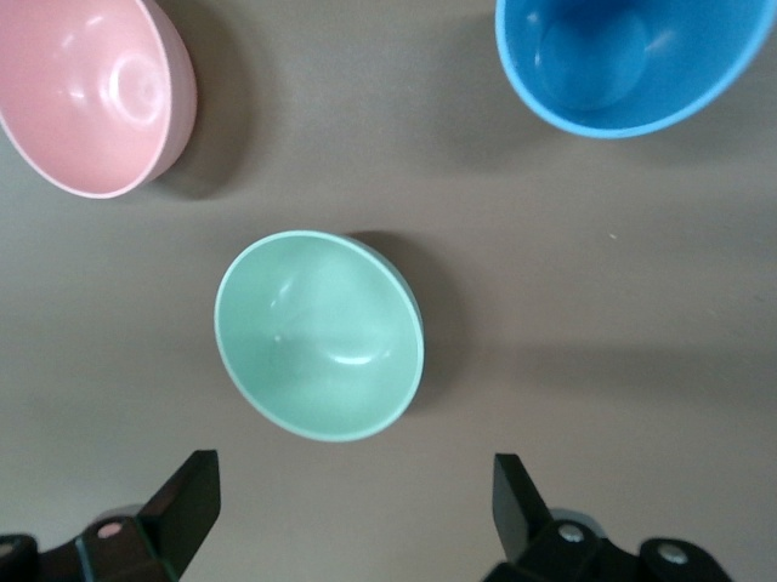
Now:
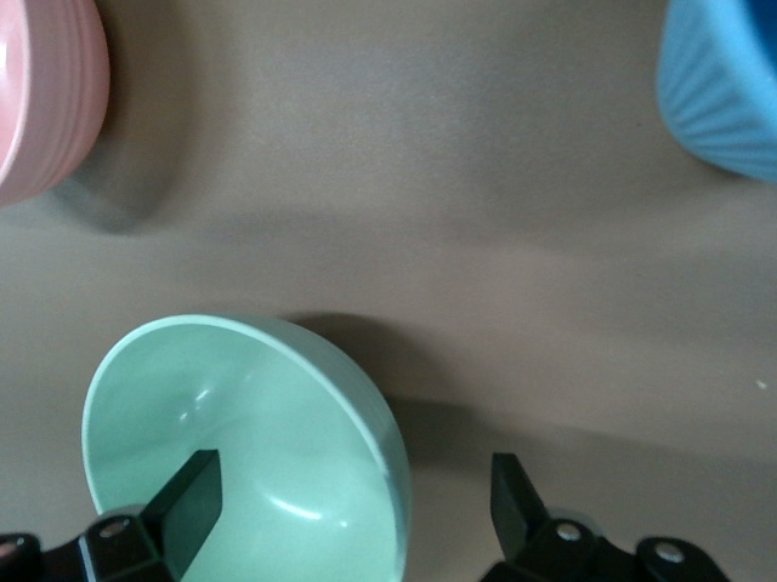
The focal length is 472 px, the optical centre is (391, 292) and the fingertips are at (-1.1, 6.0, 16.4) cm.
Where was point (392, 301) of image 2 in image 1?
[398, 218]
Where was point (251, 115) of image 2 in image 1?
[293, 109]
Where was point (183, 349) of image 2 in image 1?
[275, 258]
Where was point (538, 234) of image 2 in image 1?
[481, 165]
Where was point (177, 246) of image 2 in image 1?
[248, 202]
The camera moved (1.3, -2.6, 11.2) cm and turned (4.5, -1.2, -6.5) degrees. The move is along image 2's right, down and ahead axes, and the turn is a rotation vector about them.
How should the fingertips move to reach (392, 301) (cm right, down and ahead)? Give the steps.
Match in image 1: (398, 218)
Lens distortion: small
Corrected for the turn = (398, 218) rotated by (-4.5, 1.2, 6.5) degrees = (414, 257)
Shift in y = 257 - 301 = -44 px
Pixels from centre = 257 - 292 = -35 px
Depth = (focal length * move down - pixels from centre * move ahead) / shift = (472 * (-2.6) - (-35) * 11.2) / (-44) = (-1227.2 - (-392)) / (-44) = -835.2 / (-44) = 19.0 cm
Right of the camera = (x - centre x) * depth / focal length = (392 - 391) * 19.0 / 472 = 0.0 cm
Down from the camera = (y - centre y) * depth / focal length = (301 - 292) * 19.0 / 472 = 0.4 cm
From the fingertips = (right, down, depth) - fingertips = (0.0, 0.4, 19.0) - (-1.1, 6.0, 16.4) = (1.1, -5.6, 2.6) cm
Between the fingers? no
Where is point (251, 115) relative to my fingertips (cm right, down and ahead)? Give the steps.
Match in image 1: (293, 109)
Lens distortion: small
Corrected for the turn = (293, 109) rotated by (-4.5, 1.2, 6.5) degrees = (324, 142)
Shift in x = 324 - 251 = 73 px
Pixels from centre = 324 - 391 = -67 px
Depth = (focal length * move right - pixels from centre * move ahead) / shift = (472 * 1.3 - (-67) * 11.2) / 73 = (613.6 - (-750.4)) / 73 = 1364 / 73 = 18.7 cm
Right of the camera ~ -5.6 cm
Down from the camera ~ -7.1 cm
From the fingertips = (right, down, depth) - fingertips = (-5.6, -7.1, 18.7) - (-1.1, 6.0, 16.4) = (-4.5, -13.1, 2.3) cm
Between the fingers? no
